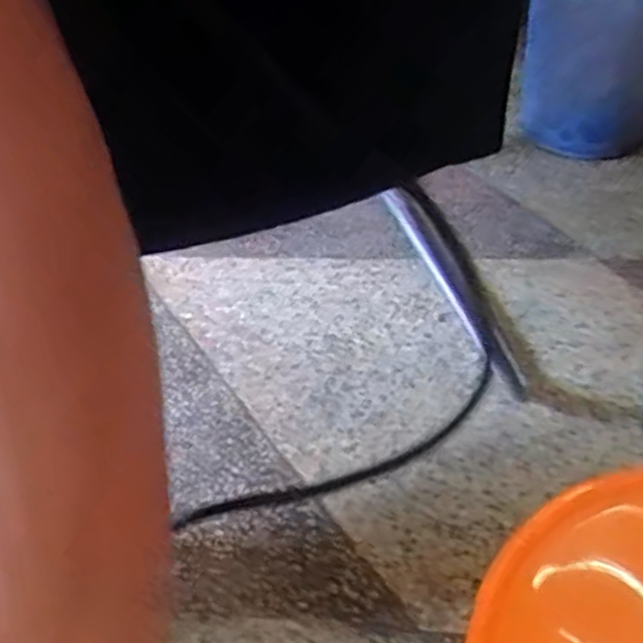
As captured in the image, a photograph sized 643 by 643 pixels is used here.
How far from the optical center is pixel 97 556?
6.65 inches

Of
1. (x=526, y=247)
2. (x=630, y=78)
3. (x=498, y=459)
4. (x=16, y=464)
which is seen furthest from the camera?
(x=630, y=78)

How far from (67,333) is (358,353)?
0.79 m

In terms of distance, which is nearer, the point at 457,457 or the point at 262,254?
the point at 457,457

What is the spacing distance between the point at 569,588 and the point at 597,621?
0.077ft

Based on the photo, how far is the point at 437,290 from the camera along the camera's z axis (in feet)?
3.34

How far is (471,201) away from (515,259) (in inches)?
5.41

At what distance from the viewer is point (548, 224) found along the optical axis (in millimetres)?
1093

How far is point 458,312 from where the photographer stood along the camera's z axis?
982 millimetres

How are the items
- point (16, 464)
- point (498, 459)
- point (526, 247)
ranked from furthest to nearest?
point (526, 247), point (498, 459), point (16, 464)

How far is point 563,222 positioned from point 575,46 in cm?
26.5

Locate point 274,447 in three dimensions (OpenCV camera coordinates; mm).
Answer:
(-53, 142, 867)

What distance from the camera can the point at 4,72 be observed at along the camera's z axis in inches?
6.32

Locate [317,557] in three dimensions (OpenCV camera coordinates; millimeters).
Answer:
(-5, 236, 779)

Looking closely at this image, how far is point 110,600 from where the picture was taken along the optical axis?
0.17 metres

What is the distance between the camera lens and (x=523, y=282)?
40.48 inches

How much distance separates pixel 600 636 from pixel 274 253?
28.18 inches

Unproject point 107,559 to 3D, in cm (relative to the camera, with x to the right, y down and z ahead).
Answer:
(-4.8, 5.3, 17.0)

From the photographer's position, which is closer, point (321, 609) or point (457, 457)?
point (321, 609)

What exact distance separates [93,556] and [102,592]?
0.01 metres

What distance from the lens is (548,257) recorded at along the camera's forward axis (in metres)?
1.05

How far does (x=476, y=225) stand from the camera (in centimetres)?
110.8

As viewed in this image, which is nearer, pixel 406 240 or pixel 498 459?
pixel 498 459
